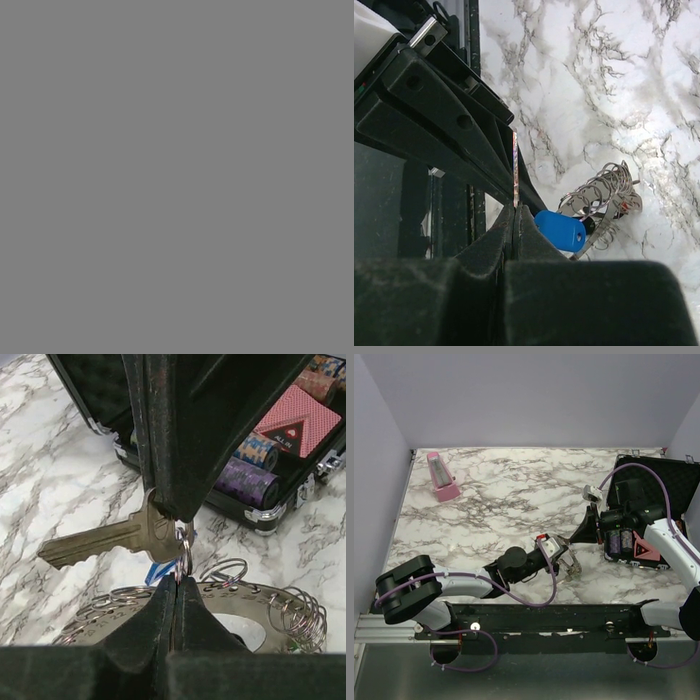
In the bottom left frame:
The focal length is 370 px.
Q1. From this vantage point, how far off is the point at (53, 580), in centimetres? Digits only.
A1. 35.1

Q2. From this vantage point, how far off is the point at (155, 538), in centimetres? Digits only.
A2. 12.1

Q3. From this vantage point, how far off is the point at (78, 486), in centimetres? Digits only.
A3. 43.2

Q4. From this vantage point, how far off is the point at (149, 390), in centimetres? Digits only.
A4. 10.9

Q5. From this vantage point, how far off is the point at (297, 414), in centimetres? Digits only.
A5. 42.5

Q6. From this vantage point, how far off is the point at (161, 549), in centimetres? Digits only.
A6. 12.4

